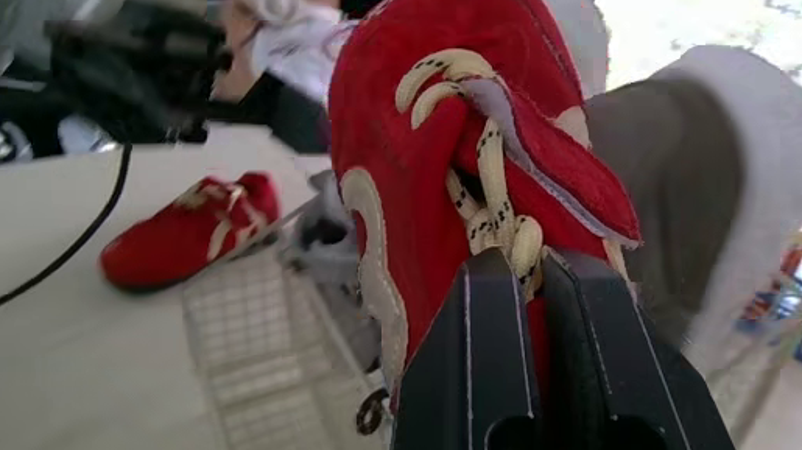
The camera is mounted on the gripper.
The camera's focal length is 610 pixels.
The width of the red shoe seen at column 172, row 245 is 6.6 cm.
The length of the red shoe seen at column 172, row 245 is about 16.6 cm.
